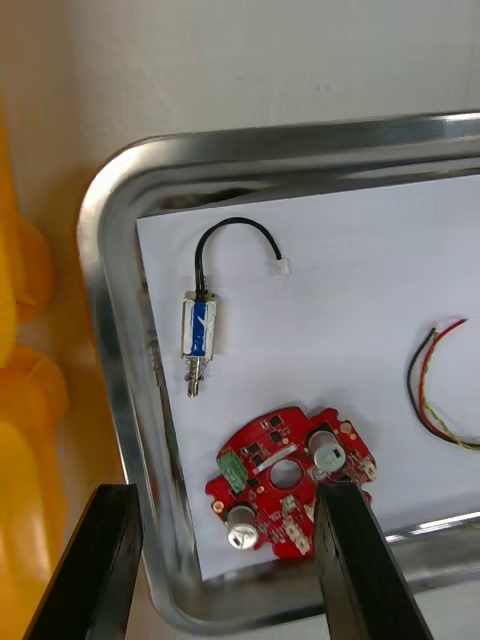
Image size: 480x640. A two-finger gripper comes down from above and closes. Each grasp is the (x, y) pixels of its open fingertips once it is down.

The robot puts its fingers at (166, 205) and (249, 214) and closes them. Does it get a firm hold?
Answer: No

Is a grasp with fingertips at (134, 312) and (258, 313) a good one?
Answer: No

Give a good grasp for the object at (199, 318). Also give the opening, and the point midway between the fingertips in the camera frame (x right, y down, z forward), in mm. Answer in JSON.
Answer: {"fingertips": [[158, 307], [236, 314]], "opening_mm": 38, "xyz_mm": [-16, 0, 190]}

